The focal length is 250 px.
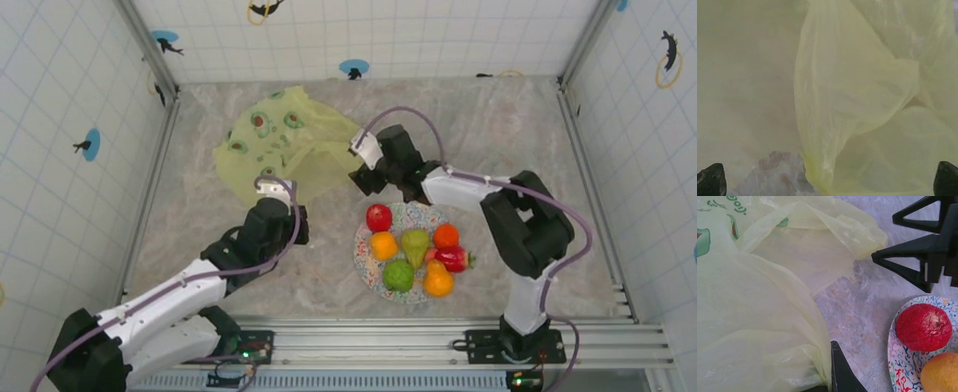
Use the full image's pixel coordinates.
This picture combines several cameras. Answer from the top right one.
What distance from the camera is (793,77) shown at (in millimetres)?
199

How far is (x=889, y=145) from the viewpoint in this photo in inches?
7.38

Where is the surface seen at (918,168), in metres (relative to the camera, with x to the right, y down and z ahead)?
(0.064, 0.050, 0.183)

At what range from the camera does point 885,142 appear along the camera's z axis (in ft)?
0.617

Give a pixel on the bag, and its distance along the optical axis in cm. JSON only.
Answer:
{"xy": [843, 76], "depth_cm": 18.9}

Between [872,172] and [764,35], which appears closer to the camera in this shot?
[872,172]

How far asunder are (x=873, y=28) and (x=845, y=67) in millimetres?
61

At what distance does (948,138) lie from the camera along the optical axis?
0.644ft

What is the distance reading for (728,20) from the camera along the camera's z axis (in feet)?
0.687

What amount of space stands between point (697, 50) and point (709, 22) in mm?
28

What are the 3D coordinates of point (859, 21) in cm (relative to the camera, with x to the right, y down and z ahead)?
(2.8, -6.7, 21.9)

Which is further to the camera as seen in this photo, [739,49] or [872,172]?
[739,49]

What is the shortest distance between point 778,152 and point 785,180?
19 millimetres

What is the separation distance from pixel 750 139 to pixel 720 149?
2.0 centimetres

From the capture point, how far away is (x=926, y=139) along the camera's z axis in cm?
19.3

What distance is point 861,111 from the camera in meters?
0.182

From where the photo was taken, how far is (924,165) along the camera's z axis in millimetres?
184

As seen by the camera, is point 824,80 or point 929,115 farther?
point 929,115
